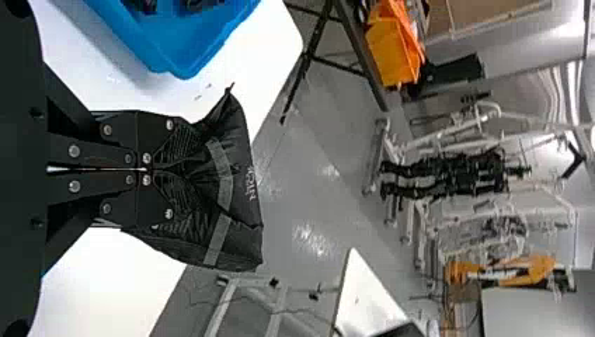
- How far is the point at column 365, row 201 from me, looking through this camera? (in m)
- 3.016 m
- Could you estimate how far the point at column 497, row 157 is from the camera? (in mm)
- 2596 mm
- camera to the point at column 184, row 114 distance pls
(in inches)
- 19.4 in
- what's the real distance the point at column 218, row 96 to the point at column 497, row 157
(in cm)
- 273.7 cm
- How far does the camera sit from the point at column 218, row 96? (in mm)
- 560 mm
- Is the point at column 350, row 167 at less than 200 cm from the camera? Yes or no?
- No
